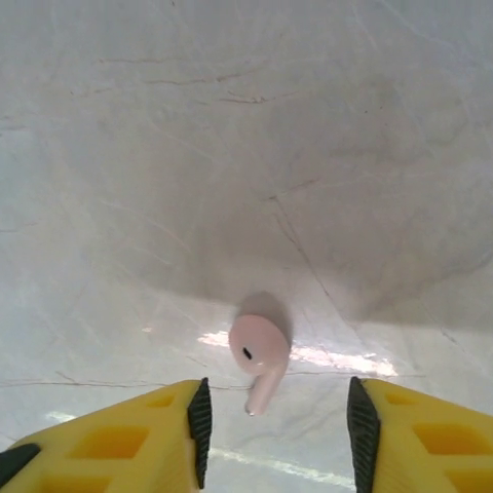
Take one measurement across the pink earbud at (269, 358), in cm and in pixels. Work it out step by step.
Real size ≈ 1.5 cm
Edges: (239, 366), (289, 353)
Apparent size = √((289 - 239)² + (366 - 353)²) = 52 px
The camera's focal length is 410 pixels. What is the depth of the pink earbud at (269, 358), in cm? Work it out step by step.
Distance from the camera = focal length × real size / apparent size = 410 × 1.5 / 52 = 11.8 cm
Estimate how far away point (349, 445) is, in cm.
12.4
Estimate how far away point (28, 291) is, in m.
0.124
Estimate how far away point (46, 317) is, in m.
0.126
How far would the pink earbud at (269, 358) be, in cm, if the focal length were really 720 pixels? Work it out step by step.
Distance from the camera = focal length × real size / apparent size = 720 × 1.5 / 52 = 20.8 cm
